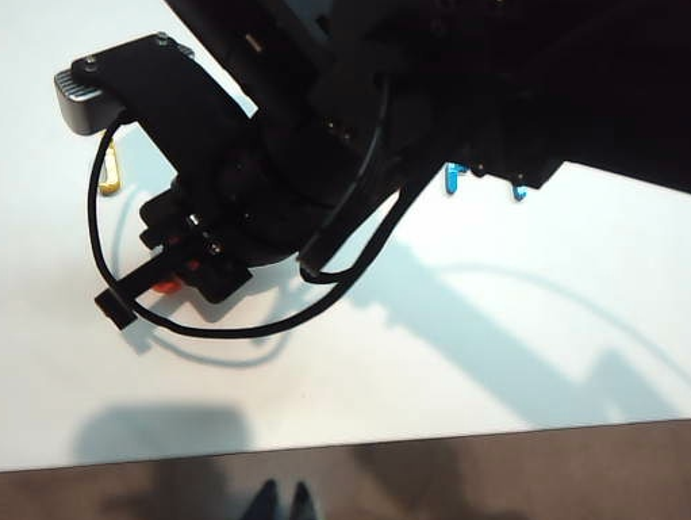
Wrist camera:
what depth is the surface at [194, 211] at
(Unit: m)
0.282 meters

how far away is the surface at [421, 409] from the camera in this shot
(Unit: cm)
38.1 centimeters

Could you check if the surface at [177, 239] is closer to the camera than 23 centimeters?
no

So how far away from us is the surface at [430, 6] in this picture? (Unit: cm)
14.4 centimeters

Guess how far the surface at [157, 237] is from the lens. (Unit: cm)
29.2 centimeters

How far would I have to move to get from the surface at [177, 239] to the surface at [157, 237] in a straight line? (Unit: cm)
1.1 centimeters

